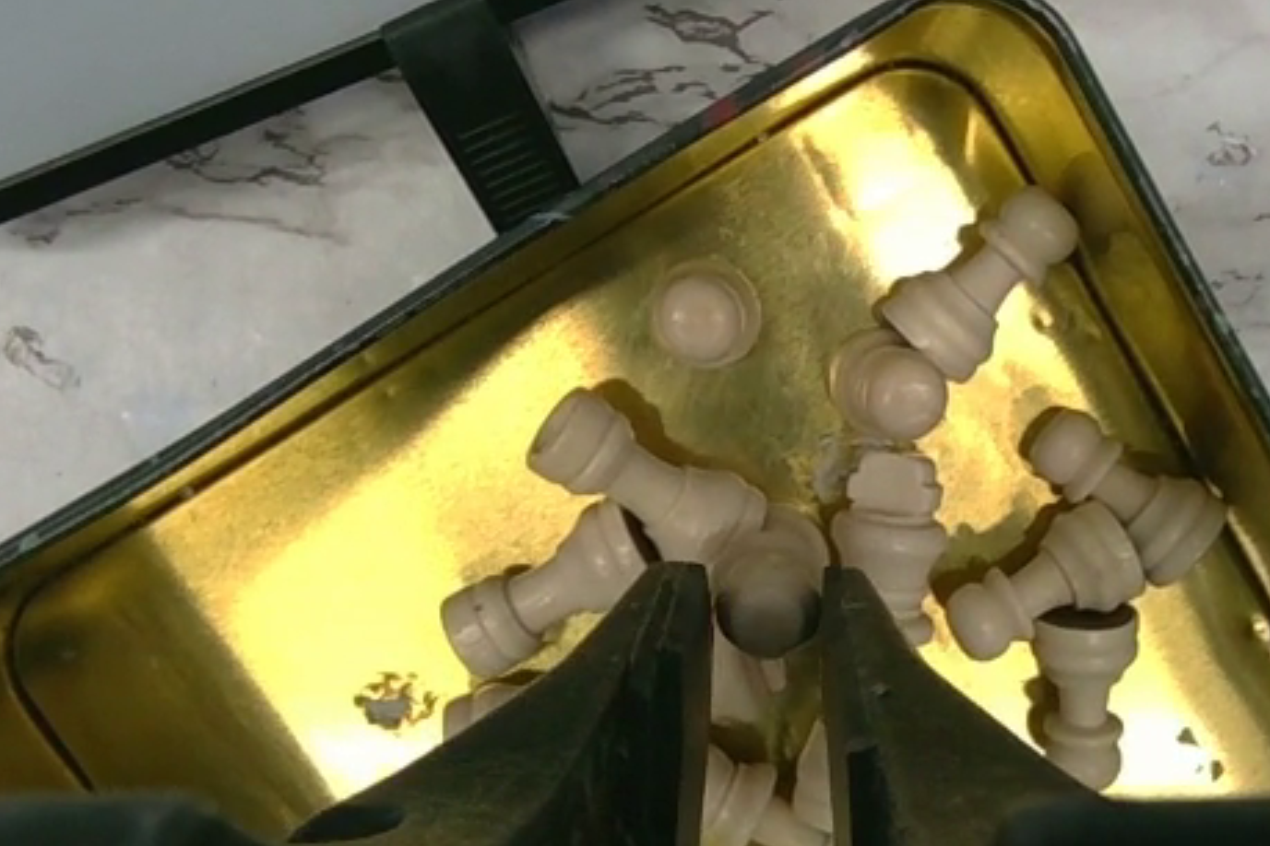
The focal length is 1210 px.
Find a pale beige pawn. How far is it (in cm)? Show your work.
Position in the image: (1166, 507)
Opposite edges: (1052, 413), (1202, 556)
Apparent size = √((1202 − 1052)² + (556 − 413)²) = 207 px
Real size ≈ 2.9 cm
Depth = focal length × real size ÷ apparent size = 1210 × 2.9 ÷ 207 = 17.0 cm
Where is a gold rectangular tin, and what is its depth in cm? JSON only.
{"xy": [189, 645], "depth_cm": 18.1}
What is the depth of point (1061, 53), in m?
0.13
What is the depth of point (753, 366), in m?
0.18
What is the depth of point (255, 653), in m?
0.18
